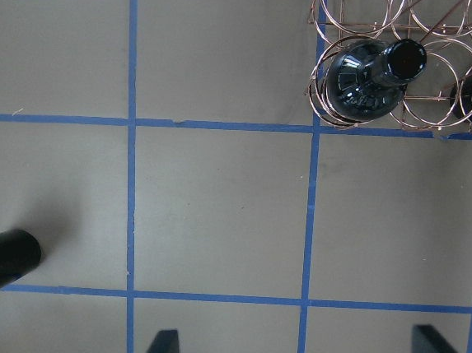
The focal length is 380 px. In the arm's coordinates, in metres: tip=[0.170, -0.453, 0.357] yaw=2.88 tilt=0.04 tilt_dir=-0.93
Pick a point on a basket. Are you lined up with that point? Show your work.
Basket: at (316, 87)
Spot straight below the gripper: (281, 218)
Gap right in the picture ~ 0.036 m
Gap up in the picture ~ 0.149 m
Picture right, in the arm's axes = (cos(yaw), sin(yaw)) = (cos(2.88), sin(2.88)) = (-0.966, 0.259)
Picture up, in the arm's axes = (-sin(yaw), cos(yaw)) = (-0.259, -0.966)
Move = gap right * picture right + gap up * picture up = 0.036 * (-0.966, 0.259) + 0.149 * (-0.259, -0.966) = (-0.073, -0.135) m
Target = tip + move = (0.170, -0.453) + (-0.073, -0.135) = (0.097, -0.588) m
Distance to move = sqrt((-0.073)**2 + (-0.135)**2) = 0.153 m
Lined up (within 0.02 m)? 0.153 >= 0.02, so no
